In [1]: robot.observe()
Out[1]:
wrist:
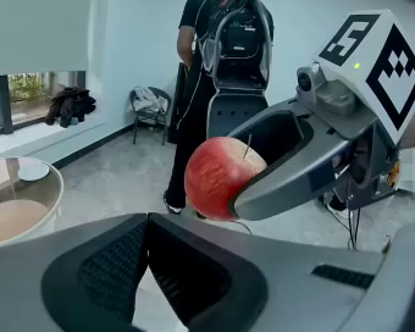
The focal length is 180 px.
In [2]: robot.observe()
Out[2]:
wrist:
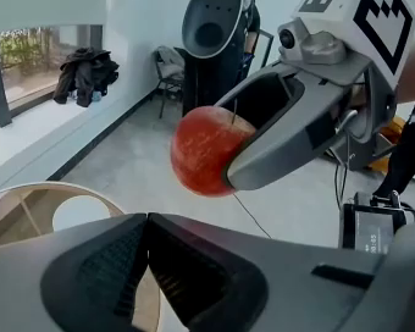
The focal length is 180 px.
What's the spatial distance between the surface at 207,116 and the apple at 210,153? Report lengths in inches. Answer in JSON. {"estimate_in": 1.2}
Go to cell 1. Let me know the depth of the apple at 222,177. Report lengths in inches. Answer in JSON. {"estimate_in": 5.8}
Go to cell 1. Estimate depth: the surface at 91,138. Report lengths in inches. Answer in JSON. {"estimate_in": 70.8}
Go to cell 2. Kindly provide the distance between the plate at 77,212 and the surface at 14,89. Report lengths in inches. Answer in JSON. {"estimate_in": 41.1}
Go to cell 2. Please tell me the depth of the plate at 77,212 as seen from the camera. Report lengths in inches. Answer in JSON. {"estimate_in": 18.0}
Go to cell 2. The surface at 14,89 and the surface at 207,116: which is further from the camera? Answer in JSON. {"estimate": "surface at 14,89"}
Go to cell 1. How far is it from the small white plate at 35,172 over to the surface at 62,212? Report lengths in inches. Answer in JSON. {"estimate_in": 22.0}
